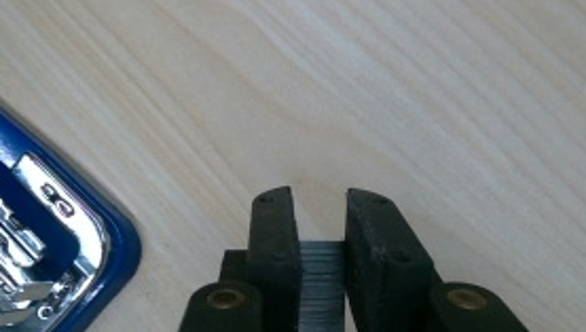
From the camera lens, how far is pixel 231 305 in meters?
0.069

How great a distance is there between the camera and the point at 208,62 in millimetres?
168

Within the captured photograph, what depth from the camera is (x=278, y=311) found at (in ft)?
0.246

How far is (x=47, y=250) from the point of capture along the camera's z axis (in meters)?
0.143

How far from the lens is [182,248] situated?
6.12 inches

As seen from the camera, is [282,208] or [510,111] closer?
[282,208]

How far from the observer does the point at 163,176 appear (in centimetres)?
16.1

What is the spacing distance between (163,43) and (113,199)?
60 millimetres

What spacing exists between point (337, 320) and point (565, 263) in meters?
0.098

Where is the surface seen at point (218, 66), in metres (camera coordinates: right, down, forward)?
(-0.027, -0.035, 0.167)

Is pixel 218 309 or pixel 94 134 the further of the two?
pixel 94 134

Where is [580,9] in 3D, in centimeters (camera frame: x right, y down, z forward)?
(10.0, -5.4, 16.7)

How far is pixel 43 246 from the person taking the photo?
143 mm

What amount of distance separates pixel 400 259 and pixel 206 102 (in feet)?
0.357

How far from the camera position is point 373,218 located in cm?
8.9

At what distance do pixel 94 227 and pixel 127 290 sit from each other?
25mm

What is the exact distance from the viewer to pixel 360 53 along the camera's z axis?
0.166 meters

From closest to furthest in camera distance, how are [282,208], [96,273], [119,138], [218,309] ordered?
[218,309] → [282,208] → [96,273] → [119,138]

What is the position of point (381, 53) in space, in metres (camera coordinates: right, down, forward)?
(0.031, -0.039, 0.166)

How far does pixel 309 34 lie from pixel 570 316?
12.8cm

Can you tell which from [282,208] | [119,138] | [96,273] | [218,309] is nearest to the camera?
[218,309]

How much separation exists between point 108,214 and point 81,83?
5.2 cm

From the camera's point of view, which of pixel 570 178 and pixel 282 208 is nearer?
pixel 282 208
